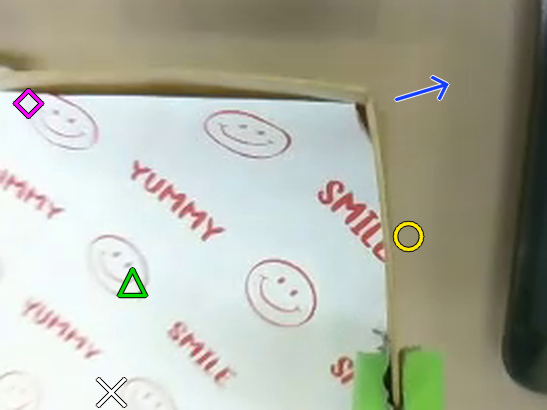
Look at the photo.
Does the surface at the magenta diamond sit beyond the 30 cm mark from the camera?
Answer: No.
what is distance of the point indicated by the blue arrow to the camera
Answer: 36.1 cm.
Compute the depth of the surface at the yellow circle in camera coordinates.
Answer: 39.0 cm.
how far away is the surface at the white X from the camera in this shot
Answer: 17.9 cm.
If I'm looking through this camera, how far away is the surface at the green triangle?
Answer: 16.4 cm.
